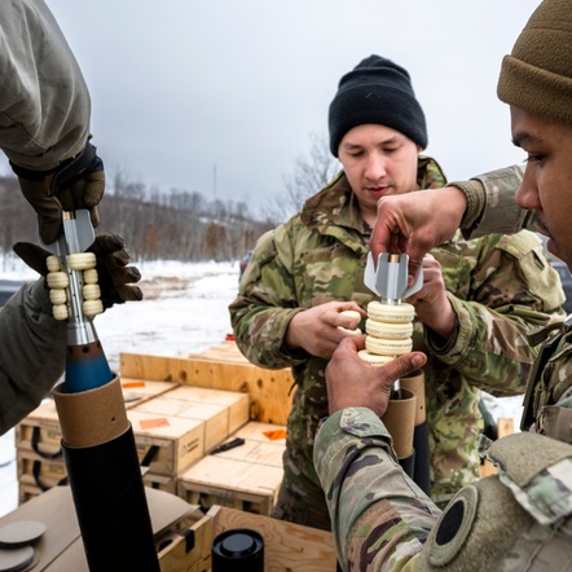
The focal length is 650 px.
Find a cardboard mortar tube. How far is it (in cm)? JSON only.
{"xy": [91, 414], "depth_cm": 98.2}
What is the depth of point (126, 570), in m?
1.01
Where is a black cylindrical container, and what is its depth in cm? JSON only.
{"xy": [119, 542], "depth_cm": 100.7}
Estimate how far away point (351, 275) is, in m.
1.59
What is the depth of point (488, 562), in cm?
60.6
